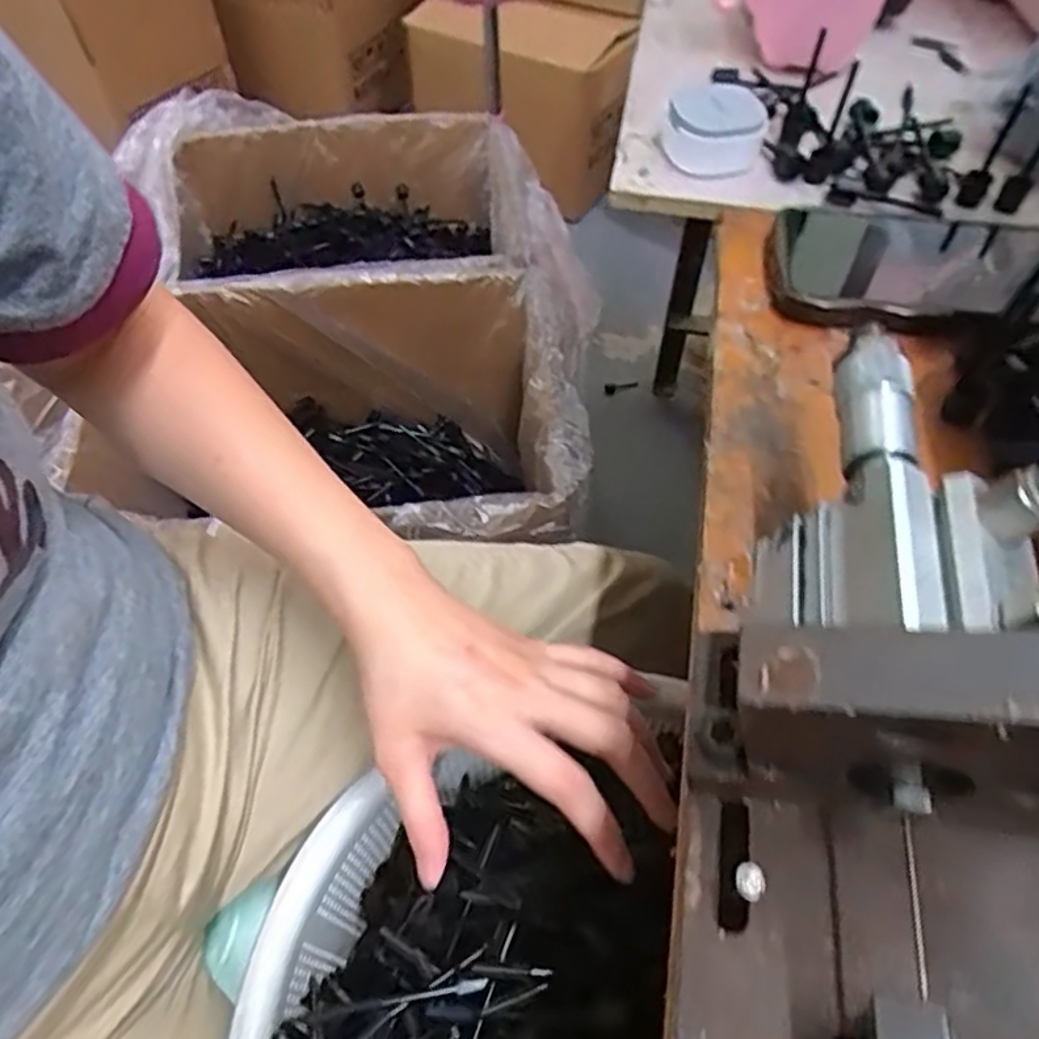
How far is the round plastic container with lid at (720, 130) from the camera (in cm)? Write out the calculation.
Endpoints: (660, 131), (767, 131)
Physical size ≈ 6.3 cm
Size in pixels = 767 - 660 = 107 px
Focal length ≈ 750 px
Distance from the camera = focal length × physical size / size in pixels = 750 × 6.3 / 107 = 44.2 cm
